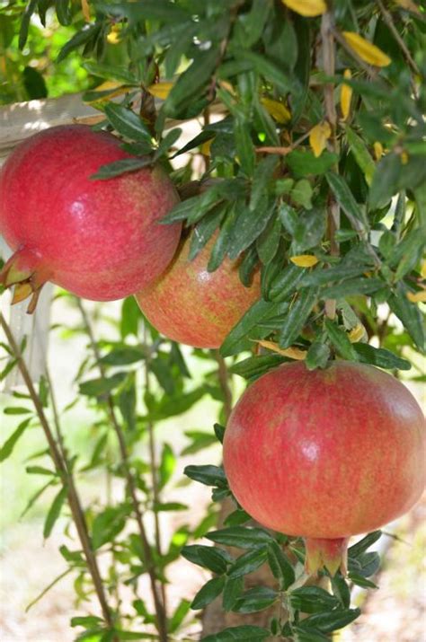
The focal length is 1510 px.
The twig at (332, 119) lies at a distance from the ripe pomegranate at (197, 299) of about 14 cm.
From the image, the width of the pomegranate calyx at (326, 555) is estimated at 2 cm.
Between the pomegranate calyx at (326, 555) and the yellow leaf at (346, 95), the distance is 23 cm.
